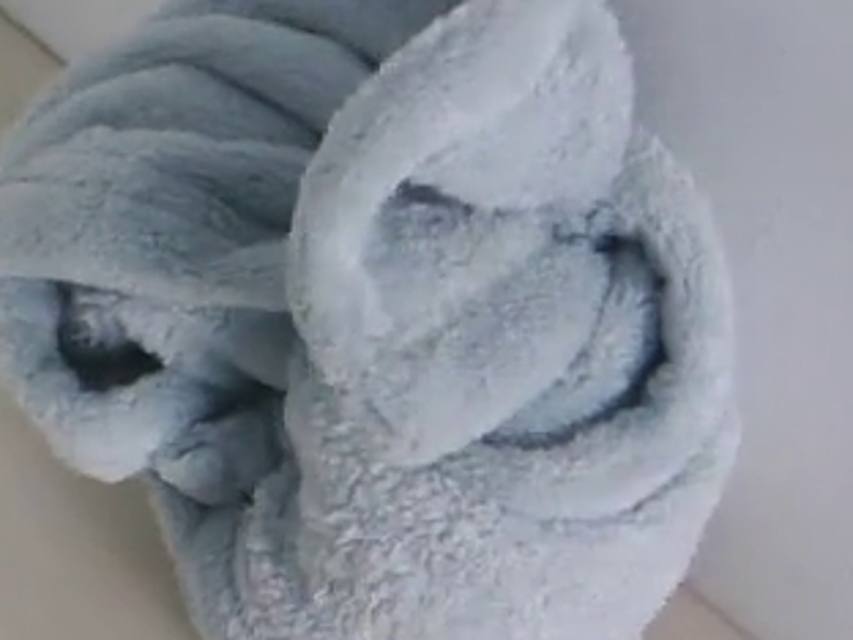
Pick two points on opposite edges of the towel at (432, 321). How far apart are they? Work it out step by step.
Real size ≈ 13.7 cm
Endpoints: (116, 480), (695, 190)
Apparent size = √((695 - 116)² + (480 - 190)²) = 648 px
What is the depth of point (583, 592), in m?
0.248
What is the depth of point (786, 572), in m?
0.337
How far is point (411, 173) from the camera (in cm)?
22.4
